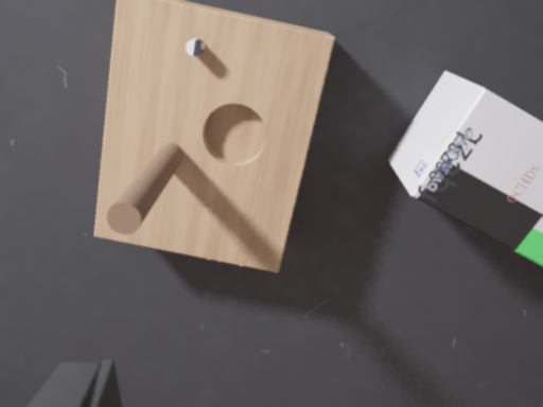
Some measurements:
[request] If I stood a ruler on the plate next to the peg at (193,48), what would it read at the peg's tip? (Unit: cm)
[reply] 0.7
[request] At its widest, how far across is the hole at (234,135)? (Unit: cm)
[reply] 2.4
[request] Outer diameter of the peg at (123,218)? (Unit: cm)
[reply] 0.9
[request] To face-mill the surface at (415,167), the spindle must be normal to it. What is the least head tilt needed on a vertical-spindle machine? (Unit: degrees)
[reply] 90
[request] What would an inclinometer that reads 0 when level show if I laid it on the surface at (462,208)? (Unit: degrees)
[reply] 0
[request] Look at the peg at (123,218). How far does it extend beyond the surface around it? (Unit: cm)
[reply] 6.3
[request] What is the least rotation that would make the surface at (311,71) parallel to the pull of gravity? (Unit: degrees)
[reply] 90
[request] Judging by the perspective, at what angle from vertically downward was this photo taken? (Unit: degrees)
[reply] 21
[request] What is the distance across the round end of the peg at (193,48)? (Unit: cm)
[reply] 0.5
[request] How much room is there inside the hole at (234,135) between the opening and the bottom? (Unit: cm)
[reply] 0.6
